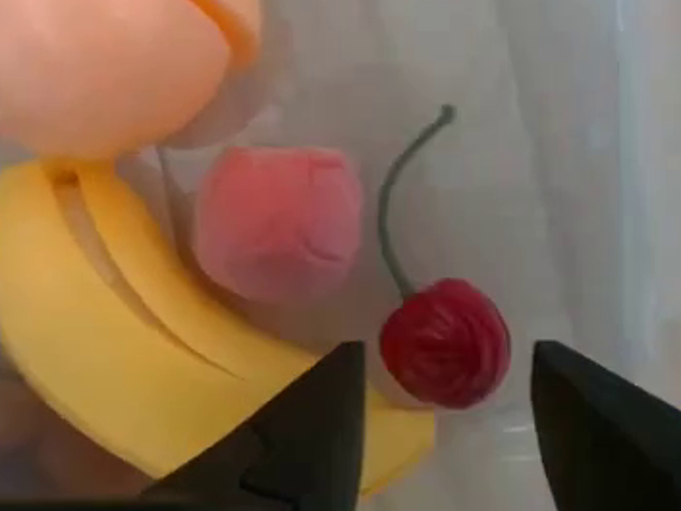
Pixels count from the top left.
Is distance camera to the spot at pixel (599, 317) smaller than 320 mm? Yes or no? yes
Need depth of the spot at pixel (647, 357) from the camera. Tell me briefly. Estimated at 141 mm.
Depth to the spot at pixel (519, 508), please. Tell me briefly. It's 151 mm away.
